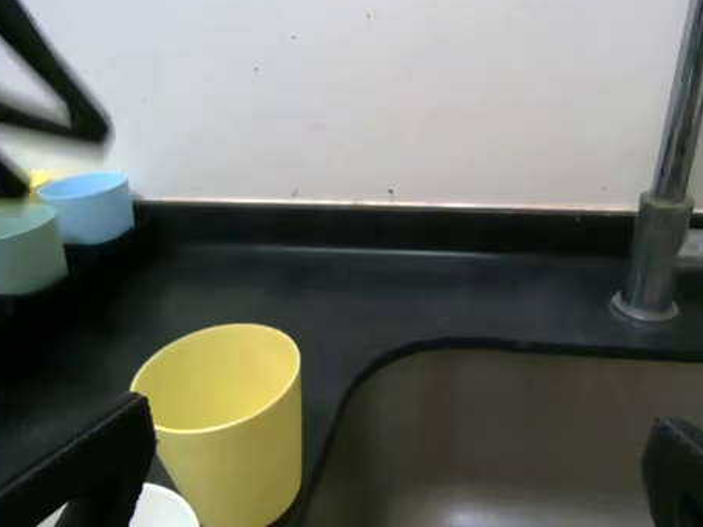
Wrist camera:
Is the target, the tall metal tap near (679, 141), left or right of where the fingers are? Right.
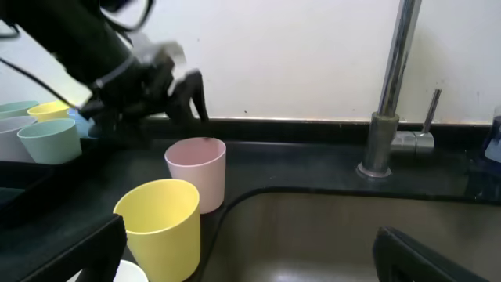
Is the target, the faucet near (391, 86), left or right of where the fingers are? Right.
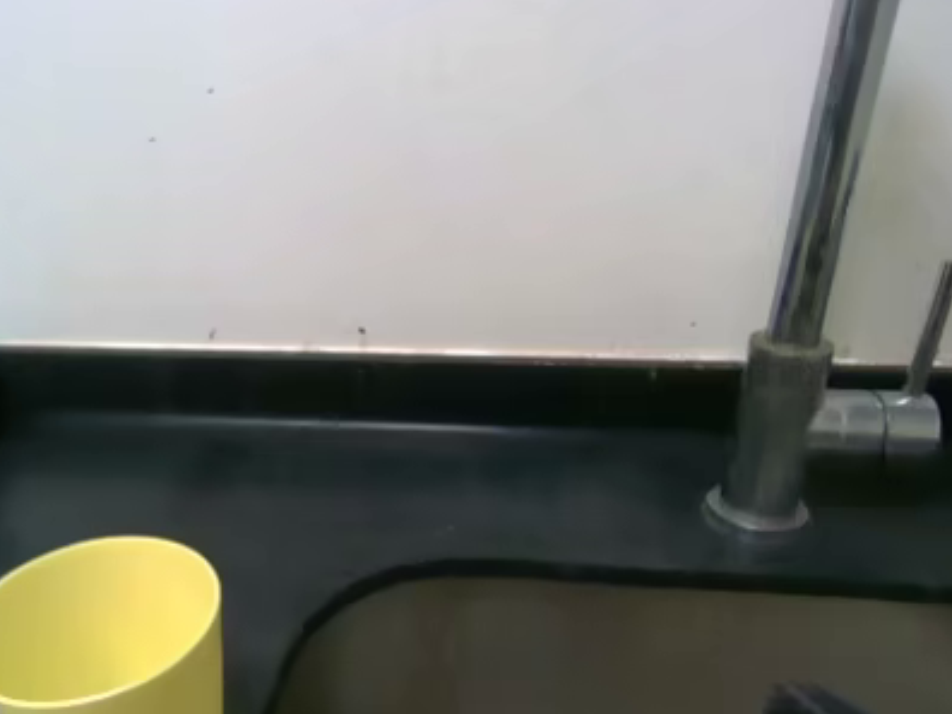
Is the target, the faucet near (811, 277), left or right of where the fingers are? Right.
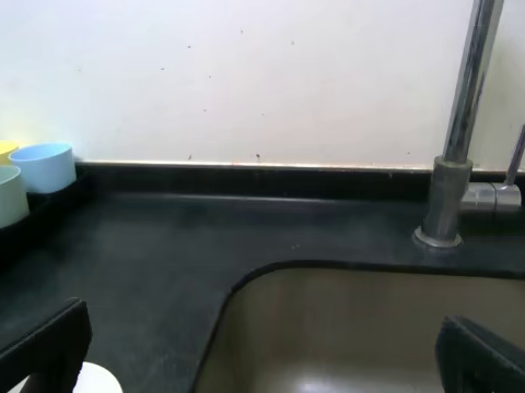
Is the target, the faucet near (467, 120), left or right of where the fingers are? Right.
